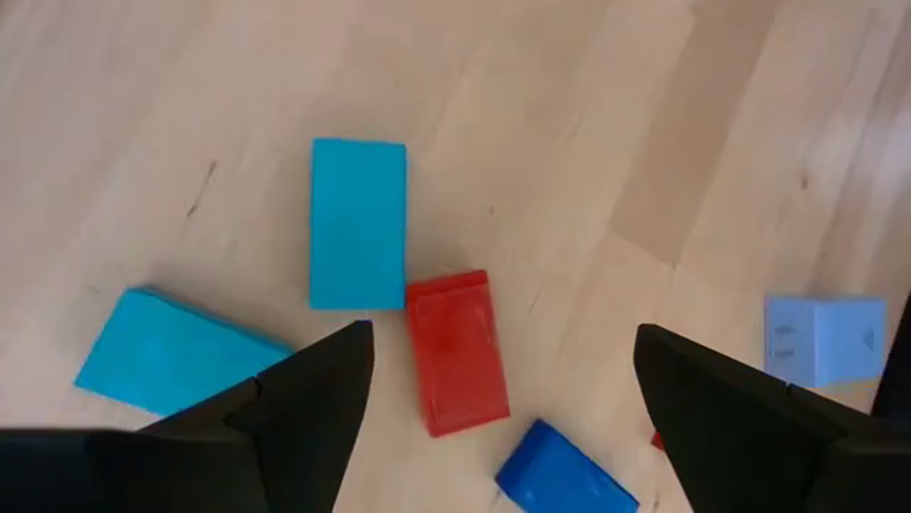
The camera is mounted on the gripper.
Prompt: In this image, is the red block at pixel 456,354 narrower than 0.8in? Reply YES or NO.
Response: NO

Prompt: If you measured the red block at pixel 456,354 with a tape, what would you get along its longest side? [inches]
Response: 2.5in

Prompt: Estimate the camera's range to the light-blue block at pixel 357,223. [inches]
Response: 6.8in

Prompt: How far off is the red block at pixel 456,354 from whoever took this picture? [inches]
Response: 7.3in

Prompt: From where this photo was taken, how far away is the pale cube? [inches]
Response: 9.4in

